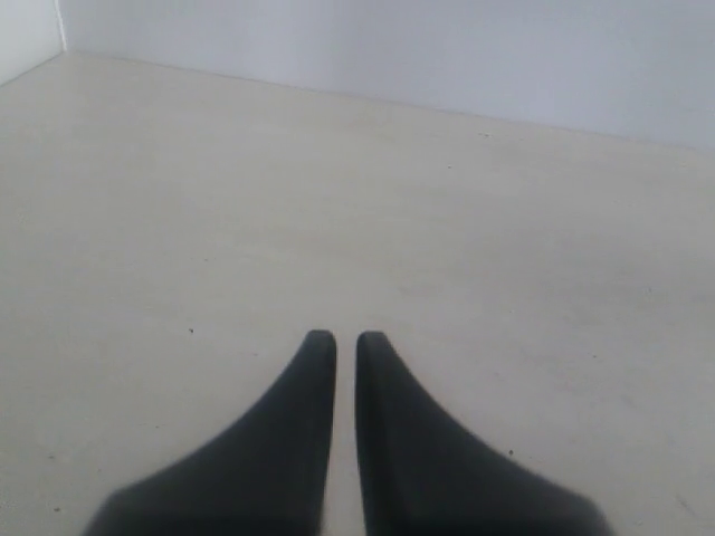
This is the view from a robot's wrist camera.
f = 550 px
(1) What is the distance between the camera and the surface at <56, 69> in inches?
Solution: 24.4
(2) What's the depth to the surface at <640, 219> in inches?
Solution: 19.5
(3) Range to the surface at <149, 389> in inches?
Solution: 11.8
(4) In this image, is the surface at <580, 125> over 40 inches away from the camera? True or false?
Solution: false
